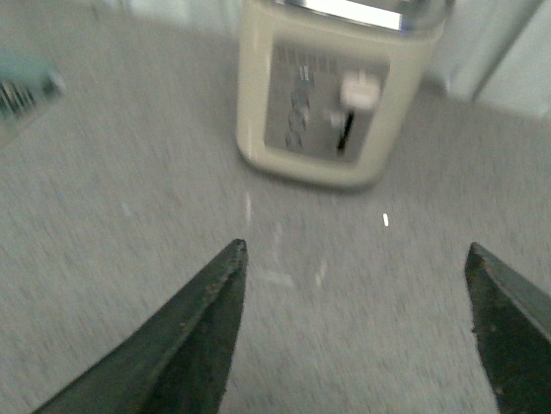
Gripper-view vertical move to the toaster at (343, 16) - Up.
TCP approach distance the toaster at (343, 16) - 7.8 inches.
